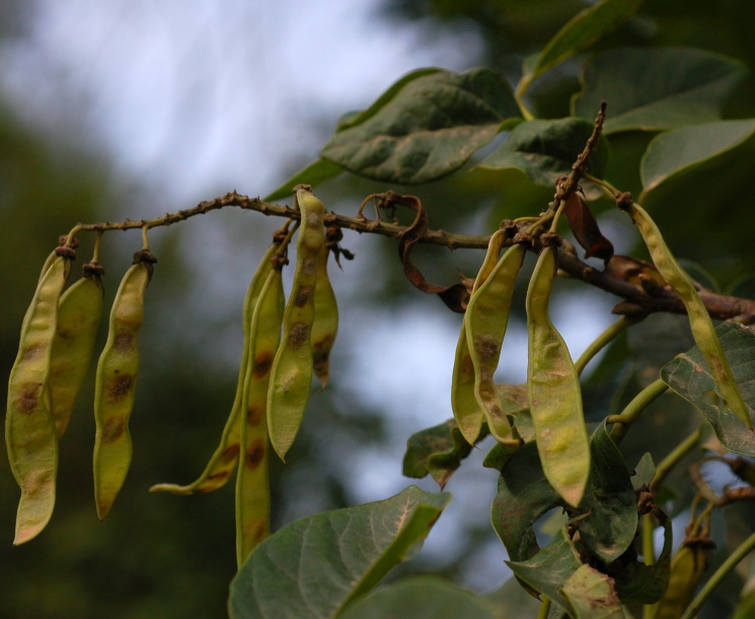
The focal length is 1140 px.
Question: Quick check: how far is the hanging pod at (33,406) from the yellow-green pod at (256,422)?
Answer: 2.4 in

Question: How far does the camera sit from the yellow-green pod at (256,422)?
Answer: 12.4 in

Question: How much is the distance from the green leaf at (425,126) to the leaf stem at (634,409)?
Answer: 5.0 in

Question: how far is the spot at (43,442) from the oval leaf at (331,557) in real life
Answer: 4.0 in

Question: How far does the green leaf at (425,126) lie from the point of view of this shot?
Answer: 14.5 in

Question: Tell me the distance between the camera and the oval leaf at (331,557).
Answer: 9.8 in

